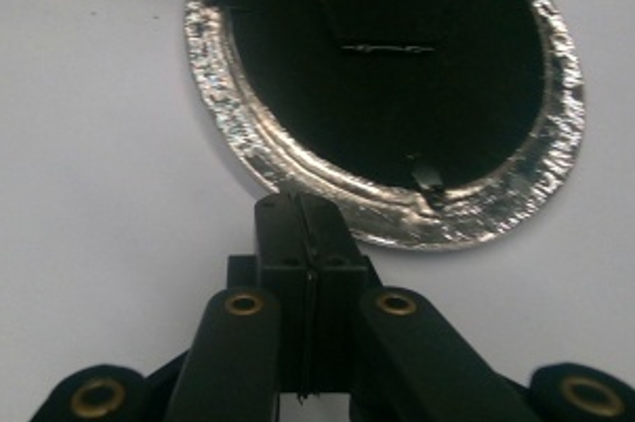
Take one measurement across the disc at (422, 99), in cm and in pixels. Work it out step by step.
Real size: about 12.0 cm
Opposite edges: (202, 99), (583, 99)
Size in pixels = 583 - 202 = 381 px
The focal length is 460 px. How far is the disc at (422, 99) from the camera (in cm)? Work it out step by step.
Distance = focal length * real size / size in pixels = 460 * 12.0 / 381 = 14.5 cm
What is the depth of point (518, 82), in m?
0.14
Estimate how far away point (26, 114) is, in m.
0.14
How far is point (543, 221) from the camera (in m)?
0.12
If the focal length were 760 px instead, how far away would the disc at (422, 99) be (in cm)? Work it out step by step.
Distance = focal length * real size / size in pixels = 760 * 12.0 / 381 = 23.9 cm
